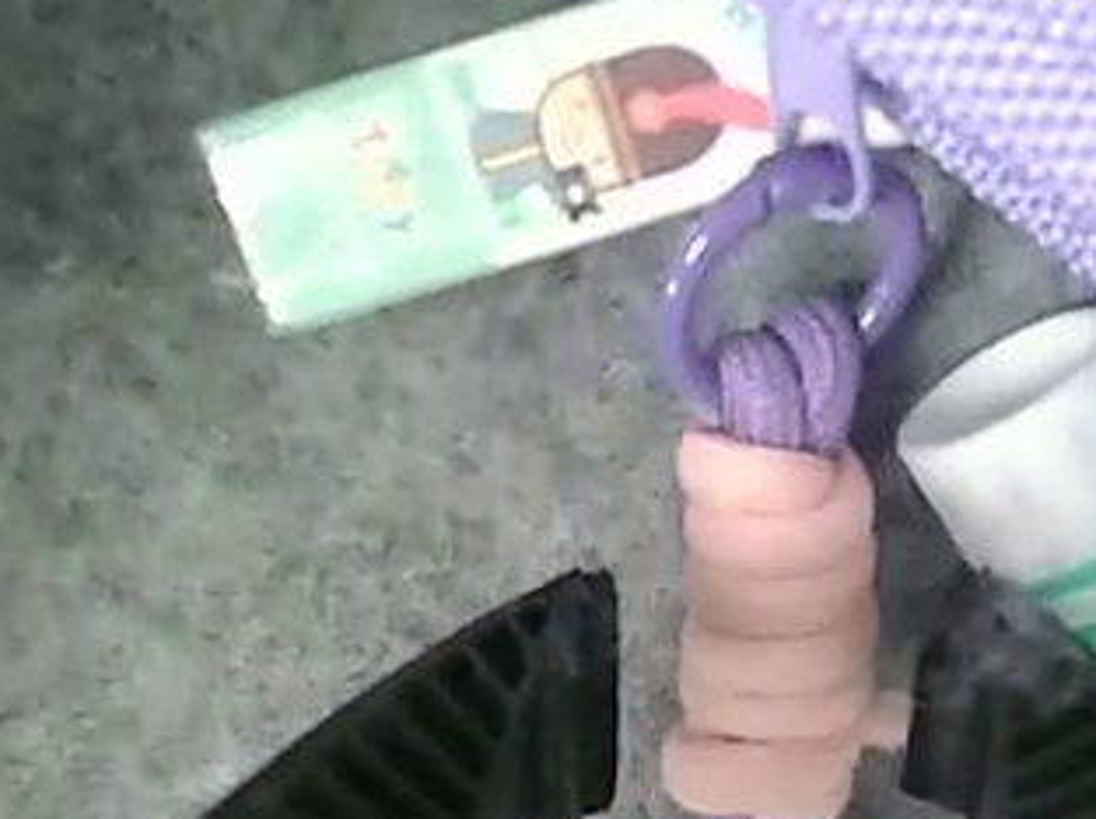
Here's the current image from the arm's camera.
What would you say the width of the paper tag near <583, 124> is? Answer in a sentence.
I'd put it at 1.6 centimeters.

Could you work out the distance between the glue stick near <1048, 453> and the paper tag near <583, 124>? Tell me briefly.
Looks like 4.2 centimeters.

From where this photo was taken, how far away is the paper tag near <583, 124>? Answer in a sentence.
I'd say 11.3 centimeters.

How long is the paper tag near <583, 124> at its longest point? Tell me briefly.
Estimated 4.0 centimeters.

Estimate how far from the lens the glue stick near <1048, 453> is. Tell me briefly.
Estimated at 11.6 centimeters.

